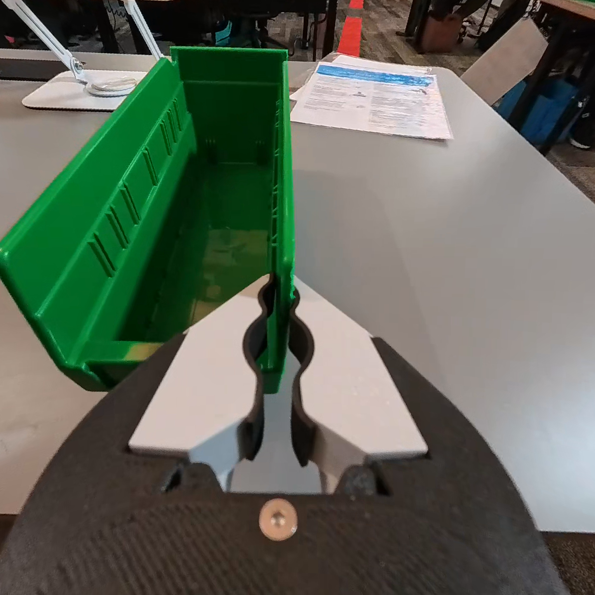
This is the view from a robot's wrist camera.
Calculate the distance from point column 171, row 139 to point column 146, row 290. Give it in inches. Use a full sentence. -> The straight-line distance between point column 171, row 139 and point column 146, row 290 is 5.3 inches.
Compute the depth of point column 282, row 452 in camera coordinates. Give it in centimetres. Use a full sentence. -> Measured from the camera, point column 282, row 452 is 16.3 centimetres away.
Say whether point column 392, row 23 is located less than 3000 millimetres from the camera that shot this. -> No
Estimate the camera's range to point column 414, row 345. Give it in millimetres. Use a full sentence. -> Point column 414, row 345 lies at roughly 213 millimetres from the camera.
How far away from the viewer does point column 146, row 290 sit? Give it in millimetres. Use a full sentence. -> Point column 146, row 290 sits 198 millimetres from the camera.
